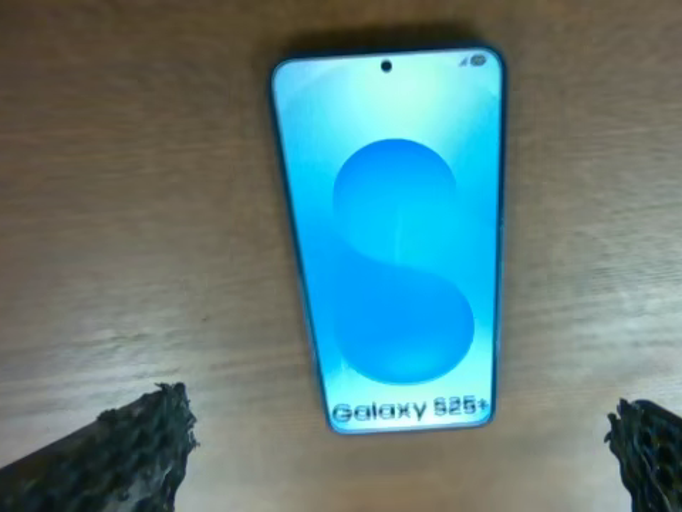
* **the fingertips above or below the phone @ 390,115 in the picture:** below
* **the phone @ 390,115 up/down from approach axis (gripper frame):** up by 5 centimeters
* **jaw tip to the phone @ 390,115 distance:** 10 centimeters
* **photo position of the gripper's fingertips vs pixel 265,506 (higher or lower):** higher
